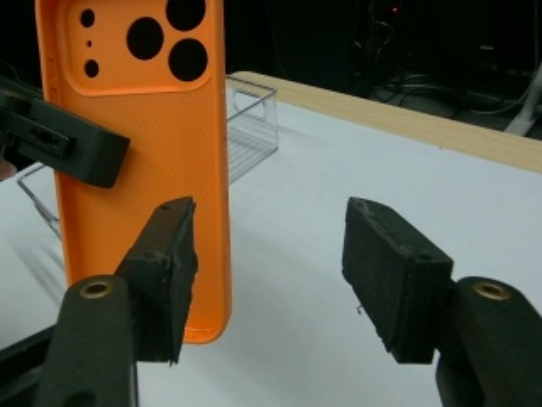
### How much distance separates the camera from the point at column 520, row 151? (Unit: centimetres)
43.0

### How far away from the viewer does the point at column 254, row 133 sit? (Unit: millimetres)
466

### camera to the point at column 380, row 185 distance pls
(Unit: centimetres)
37.6

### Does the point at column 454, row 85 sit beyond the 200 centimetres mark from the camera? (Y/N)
N

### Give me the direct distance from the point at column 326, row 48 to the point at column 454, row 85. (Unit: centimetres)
62.8

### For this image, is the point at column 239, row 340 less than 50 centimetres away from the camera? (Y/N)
Y

